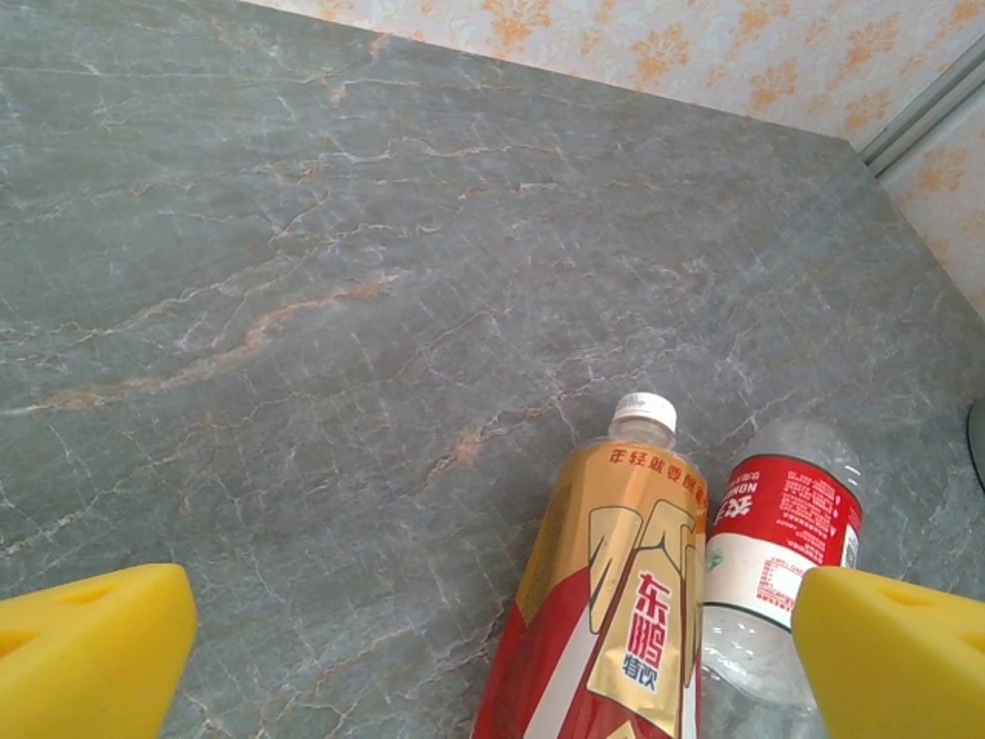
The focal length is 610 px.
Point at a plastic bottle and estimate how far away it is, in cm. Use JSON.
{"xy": [788, 519], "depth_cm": 26.7}
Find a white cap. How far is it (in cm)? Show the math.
Location: (648, 407)
Endpoints: (617, 404), (676, 416)
Apparent size = sqrt((676 - 617)**2 + (416 - 404)**2) = 60 px
True size ~ 2.8 cm
Depth = focal length * true size / apparent size = 610 * 2.8 / 60 = 28.5 cm
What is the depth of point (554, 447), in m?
0.312
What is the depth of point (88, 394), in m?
0.241
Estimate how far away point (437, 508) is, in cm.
27.1
